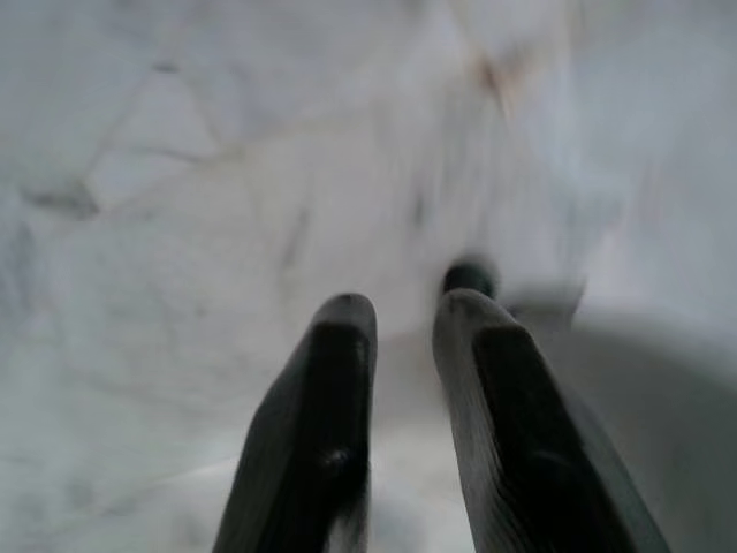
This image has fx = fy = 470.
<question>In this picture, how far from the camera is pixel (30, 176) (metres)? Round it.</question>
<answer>roughly 0.85 m</answer>
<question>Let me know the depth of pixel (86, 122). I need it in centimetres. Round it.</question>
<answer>roughly 85 cm</answer>
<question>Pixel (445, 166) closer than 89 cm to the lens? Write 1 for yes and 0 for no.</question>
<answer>1</answer>
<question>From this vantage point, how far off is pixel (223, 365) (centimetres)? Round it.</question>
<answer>roughly 69 cm</answer>
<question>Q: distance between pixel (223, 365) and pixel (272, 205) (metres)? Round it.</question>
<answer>roughly 0.24 m</answer>
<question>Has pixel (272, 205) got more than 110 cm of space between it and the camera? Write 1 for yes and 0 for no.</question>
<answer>0</answer>
